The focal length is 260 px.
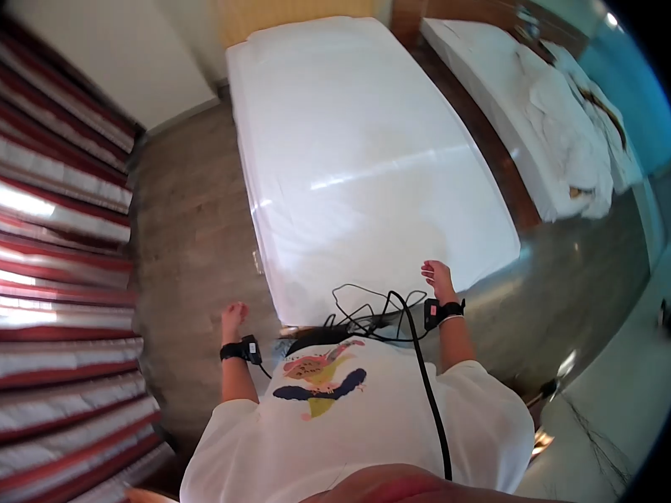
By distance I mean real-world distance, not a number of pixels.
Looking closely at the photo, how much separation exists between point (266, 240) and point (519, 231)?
1769 millimetres

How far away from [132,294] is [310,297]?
1.26 metres

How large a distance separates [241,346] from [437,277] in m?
0.50

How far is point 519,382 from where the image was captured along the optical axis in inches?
46.36

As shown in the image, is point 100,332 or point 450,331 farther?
point 100,332

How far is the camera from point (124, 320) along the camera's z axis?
3.589 ft

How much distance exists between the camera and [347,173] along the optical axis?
1.07 metres

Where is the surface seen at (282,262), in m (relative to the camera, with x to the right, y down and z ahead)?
(-0.211, 0.044, 1.021)

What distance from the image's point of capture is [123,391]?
88.6 centimetres

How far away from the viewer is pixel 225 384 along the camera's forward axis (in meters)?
0.44

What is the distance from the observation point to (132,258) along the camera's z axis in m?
1.38

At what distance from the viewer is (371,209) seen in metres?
1.04

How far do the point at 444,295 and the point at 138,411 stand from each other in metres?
1.62

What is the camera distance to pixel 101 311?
909mm

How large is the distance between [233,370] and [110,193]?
4.865 feet

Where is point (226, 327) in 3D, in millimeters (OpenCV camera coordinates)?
(-262, 185, 563)

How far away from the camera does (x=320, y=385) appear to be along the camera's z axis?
297 millimetres

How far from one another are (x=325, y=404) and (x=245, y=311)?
44.2 centimetres

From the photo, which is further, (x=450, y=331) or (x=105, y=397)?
(x=105, y=397)

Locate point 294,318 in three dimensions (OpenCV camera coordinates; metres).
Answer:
(-0.161, 0.268, 0.988)
